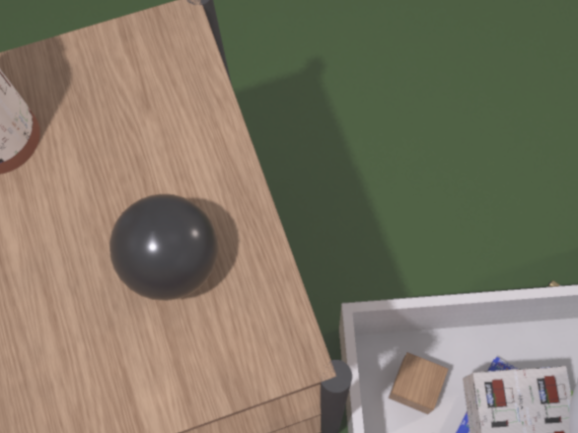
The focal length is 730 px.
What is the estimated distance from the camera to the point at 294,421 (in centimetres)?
63.5

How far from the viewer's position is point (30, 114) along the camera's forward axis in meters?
0.516

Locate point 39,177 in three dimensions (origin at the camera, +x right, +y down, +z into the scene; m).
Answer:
(-0.173, -0.027, 0.519)

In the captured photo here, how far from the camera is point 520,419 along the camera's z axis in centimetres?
70.0

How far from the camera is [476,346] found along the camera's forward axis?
84.8 centimetres

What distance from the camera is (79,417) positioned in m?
0.458

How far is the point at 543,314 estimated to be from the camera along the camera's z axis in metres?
0.823

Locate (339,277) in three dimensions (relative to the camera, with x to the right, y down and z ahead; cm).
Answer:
(6.2, 7.4, 88.9)

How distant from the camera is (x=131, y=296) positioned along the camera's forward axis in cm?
48.5

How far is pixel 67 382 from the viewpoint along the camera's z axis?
1.530 ft

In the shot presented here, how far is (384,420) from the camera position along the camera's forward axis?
32.38 inches
